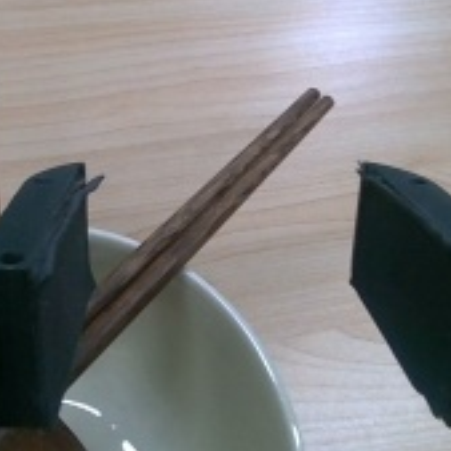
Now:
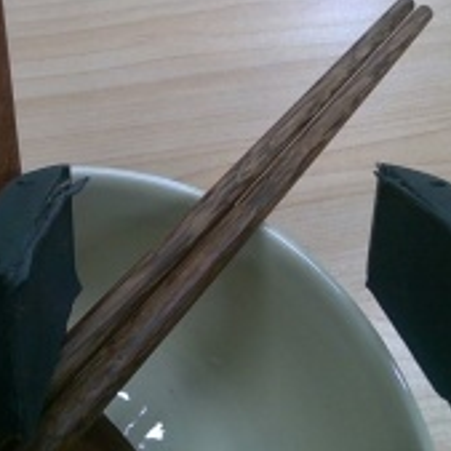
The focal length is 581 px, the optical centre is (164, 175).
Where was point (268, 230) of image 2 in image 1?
[189, 273]
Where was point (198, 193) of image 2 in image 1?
[138, 242]
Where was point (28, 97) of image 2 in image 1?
[11, 160]
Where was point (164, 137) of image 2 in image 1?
[129, 195]
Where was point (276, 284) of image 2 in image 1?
[196, 315]
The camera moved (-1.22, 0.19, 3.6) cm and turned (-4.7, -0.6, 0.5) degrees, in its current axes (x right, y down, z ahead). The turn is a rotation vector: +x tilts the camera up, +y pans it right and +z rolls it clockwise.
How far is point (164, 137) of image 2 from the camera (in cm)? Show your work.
In image 1: (129, 195)
Lens distortion: small
Corrected for the turn = (129, 195) rotated by (4.7, 0.6, -0.5) degrees = (135, 148)
Parallax in x = 135 - 164 = -29 px
Pixels from centre = 135 - 164 = -29 px
Depth = (focal length × move right - pixels from centre × move ahead) / parallax = (581 × (-1.22) - (-29) × 3.6) / (-29) = (-708.82 - (-104.4)) / (-29) = -604.42 / (-29) = 20.8 cm
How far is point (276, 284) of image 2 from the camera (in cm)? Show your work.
In image 1: (196, 315)
Lens distortion: small
Corrected for the turn = (196, 315) rotated by (4.7, 0.6, -0.5) degrees = (203, 265)
Parallax in x = 203 - 276 = -73 px
Pixels from centre = 203 - 164 = 39 px
Depth = (focal length × move right - pixels from centre × move ahead) / parallax = (581 × (-1.22) - 39 × 3.6) / (-73) = (-708.82 - 140.4) / (-73) = -849.22 / (-73) = 11.6 cm
